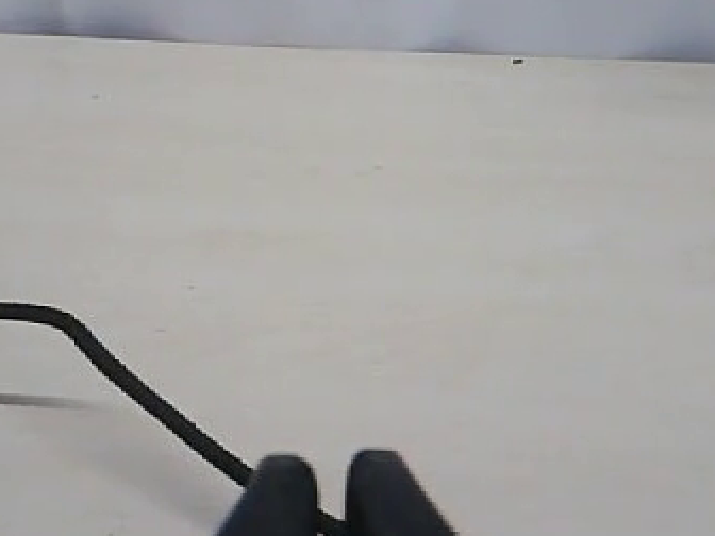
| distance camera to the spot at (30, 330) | 44 centimetres |
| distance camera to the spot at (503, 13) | 71 centimetres |
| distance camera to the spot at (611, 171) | 59 centimetres |
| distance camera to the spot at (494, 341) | 46 centimetres |
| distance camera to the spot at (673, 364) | 45 centimetres |
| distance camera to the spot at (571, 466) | 40 centimetres |
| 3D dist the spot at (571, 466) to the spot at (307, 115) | 30 centimetres |
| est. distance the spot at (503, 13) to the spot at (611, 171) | 17 centimetres |
